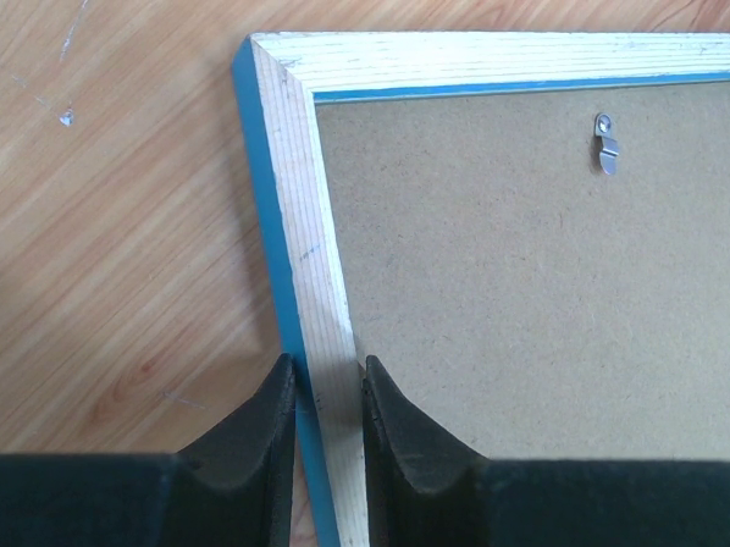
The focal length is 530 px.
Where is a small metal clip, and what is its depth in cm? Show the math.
Location: (602, 125)
Edge pixels: (601, 113), (612, 174)
Size in pixels = √((612 − 601)² + (174 − 113)²) = 62 px
Real size ≈ 2.2 cm
Depth = focal length × real size / size in pixels = 530 × 2.2 / 62 = 18.8 cm
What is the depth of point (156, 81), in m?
0.136
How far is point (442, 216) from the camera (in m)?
0.164
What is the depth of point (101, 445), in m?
0.134
